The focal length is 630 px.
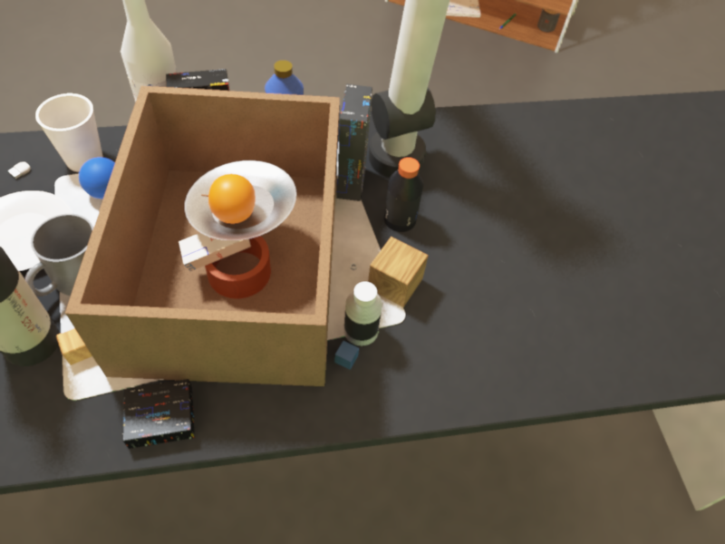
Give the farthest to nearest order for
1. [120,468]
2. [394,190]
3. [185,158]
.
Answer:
1. [185,158]
2. [394,190]
3. [120,468]

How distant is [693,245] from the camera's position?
1.066 metres

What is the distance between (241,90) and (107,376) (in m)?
1.794

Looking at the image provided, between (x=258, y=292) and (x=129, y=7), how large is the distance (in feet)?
1.477

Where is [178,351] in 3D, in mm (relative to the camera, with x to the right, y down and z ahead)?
(-232, 100, 800)

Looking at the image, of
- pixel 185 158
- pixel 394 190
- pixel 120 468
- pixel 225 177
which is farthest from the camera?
pixel 185 158

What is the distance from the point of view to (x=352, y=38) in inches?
105.13

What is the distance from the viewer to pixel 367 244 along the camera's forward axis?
3.358 feet

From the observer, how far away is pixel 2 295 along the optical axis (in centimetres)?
75.1

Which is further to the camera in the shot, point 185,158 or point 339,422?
point 185,158

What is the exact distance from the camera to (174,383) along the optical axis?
839 millimetres

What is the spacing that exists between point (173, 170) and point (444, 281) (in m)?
0.499

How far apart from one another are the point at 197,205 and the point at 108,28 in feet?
6.846

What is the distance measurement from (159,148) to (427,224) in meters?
0.453

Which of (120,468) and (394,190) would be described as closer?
(120,468)

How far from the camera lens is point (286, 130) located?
3.299 ft

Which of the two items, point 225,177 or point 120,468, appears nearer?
point 120,468

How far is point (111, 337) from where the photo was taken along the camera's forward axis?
0.774 metres

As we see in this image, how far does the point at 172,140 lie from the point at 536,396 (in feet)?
2.264

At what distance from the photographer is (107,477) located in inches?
31.76

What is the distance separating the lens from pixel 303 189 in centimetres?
107.8

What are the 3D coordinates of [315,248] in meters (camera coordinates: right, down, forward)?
(-0.074, -0.037, 1.009)

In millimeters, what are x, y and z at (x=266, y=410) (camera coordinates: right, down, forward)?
(-129, 187, 857)
